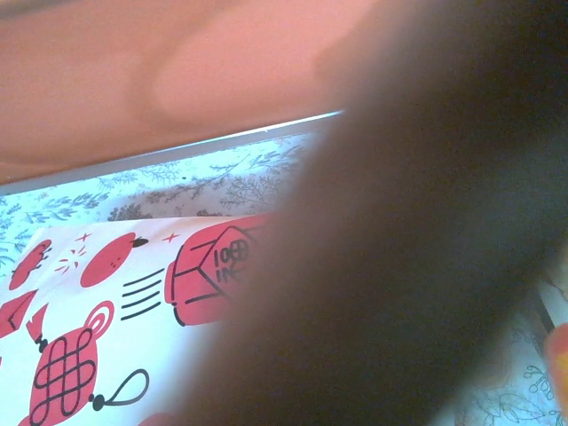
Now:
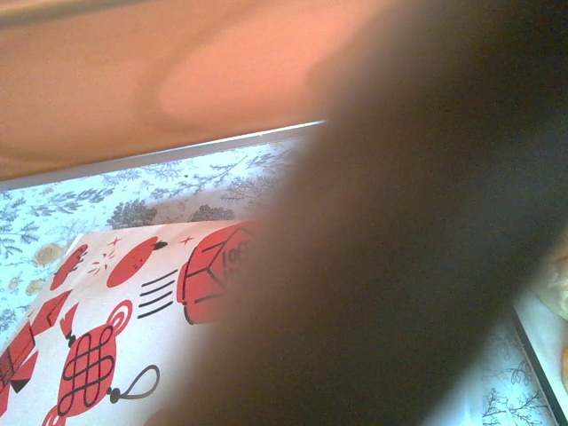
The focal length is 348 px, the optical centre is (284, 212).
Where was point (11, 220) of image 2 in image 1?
[6, 228]
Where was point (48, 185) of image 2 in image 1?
[43, 189]
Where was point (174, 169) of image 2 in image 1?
[171, 171]
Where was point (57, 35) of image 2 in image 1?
[37, 29]
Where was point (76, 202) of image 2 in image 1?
[71, 208]
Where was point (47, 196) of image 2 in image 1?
[42, 202]
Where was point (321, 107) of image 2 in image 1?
[333, 98]
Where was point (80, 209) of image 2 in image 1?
[74, 216]
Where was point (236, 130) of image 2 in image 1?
[239, 125]
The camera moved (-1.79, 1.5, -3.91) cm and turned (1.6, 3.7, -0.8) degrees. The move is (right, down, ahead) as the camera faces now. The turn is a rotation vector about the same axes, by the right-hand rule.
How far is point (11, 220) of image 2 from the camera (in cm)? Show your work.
In image 1: (6, 228)
Lens distortion: small
With the camera's turn undone = (6, 228) rotated by (-1.6, -3.7, 0.8) degrees = (-34, 235)
Parallax in x = -34 − 11 = -45 px
Pixels from centre = -34 − 284 = -318 px
Depth = (focal length × move right − pixels from centre × move ahead) ÷ parallax = (348 × (-1.79) − (-318) × (-3.91)) ÷ (-45) = (-622.92 − 1243.38) ÷ (-45) = -1866.3 ÷ (-45) = 41.5 cm
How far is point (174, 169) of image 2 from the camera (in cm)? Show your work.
In image 1: (171, 171)
Lens distortion: small
With the camera's turn undone = (171, 171) rotated by (-1.6, -3.7, 0.8) degrees = (147, 178)
Parallax in x = 147 − 174 = -27 px
Pixels from centre = 147 − 284 = -137 px
Depth = (focal length × move right − pixels from centre × move ahead) ÷ parallax = (348 × (-1.79) − (-137) × (-3.91)) ÷ (-27) = (-622.92 − 535.67) ÷ (-27) = -1158.59 ÷ (-27) = 42.9 cm
